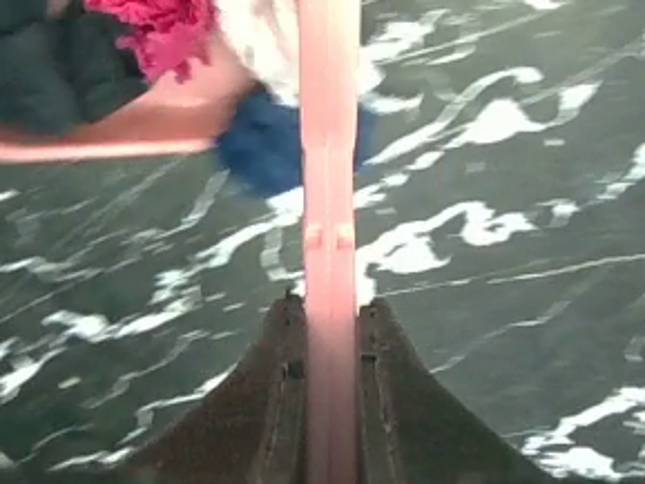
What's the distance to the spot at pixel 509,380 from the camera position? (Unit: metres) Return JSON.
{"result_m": 0.368}
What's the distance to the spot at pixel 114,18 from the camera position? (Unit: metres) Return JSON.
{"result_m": 0.257}
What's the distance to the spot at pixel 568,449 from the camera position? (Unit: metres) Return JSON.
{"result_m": 0.388}
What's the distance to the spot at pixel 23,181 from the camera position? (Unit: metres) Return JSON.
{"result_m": 0.317}
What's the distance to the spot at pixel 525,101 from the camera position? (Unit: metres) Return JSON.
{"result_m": 0.304}
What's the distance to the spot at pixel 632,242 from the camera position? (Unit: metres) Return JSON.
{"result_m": 0.334}
